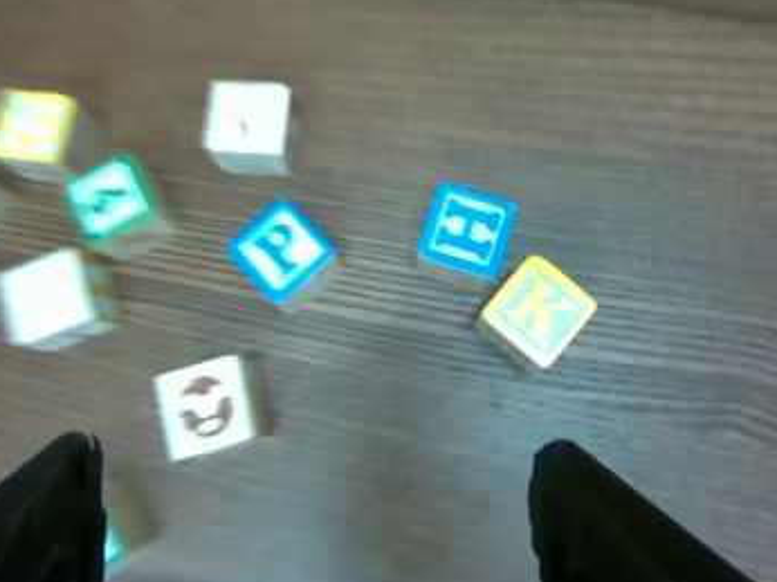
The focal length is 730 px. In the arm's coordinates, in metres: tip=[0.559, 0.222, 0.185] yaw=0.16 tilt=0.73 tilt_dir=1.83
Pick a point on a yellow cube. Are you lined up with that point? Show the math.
Yellow cube: pixel (537, 311)
Spot straight below the gripper: (382, 446)
Offset right in the image ≈ 0.056 m
Offset up in the image ≈ 0.047 m
Image right, in the arm's axes = (cos(yaw), sin(yaw)) = (cos(0.16), sin(0.16)) = (0.987, 0.159)
Image up, in the arm's axes = (-sin(yaw), cos(yaw)) = (-0.159, 0.987)
Move = offset right × image right + offset up × image up = 0.056 × (0.987, 0.159) + 0.047 × (-0.159, 0.987) = (0.048, 0.055) m
Target = tip + move = (0.559, 0.222) + (0.048, 0.055) = (0.607, 0.277) m
Distance to move = √(0.048² + 0.055²) = 0.073 m
Lined up (within 0.02 m)? 0.073 ≥ 0.02, so no
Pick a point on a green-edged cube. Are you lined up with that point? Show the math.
Green-edged cube: pixel (113, 196)
Spot straight below the gripper: (382, 446)
Offset right in the image ≈ -0.104 m
Offset up in the image ≈ 0.093 m
Image right, in the arm's axes = (cos(yaw), sin(yaw)) = (cos(0.16), sin(0.16)) = (0.987, 0.159)
Image up, in the arm's axes = (-sin(yaw), cos(yaw)) = (-0.159, 0.987)
Move = offset right × image right + offset up × image up = -0.104 × (0.987, 0.159) + 0.093 × (-0.159, 0.987) = (-0.117, 0.075) m
Target = tip + move = (0.559, 0.222) + (-0.117, 0.075) = (0.442, 0.297) m
Distance to move = √((-0.117)² + 0.075²) = 0.139 m
Lined up (within 0.02 m)? 0.139 ≥ 0.02, so no
